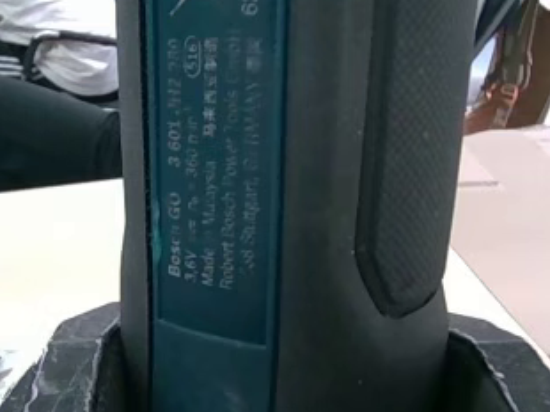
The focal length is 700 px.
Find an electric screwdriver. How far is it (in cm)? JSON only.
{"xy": [300, 0], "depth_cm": 5.8}
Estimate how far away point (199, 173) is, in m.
0.06
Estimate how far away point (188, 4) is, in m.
0.06
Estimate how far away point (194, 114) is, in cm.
6.3
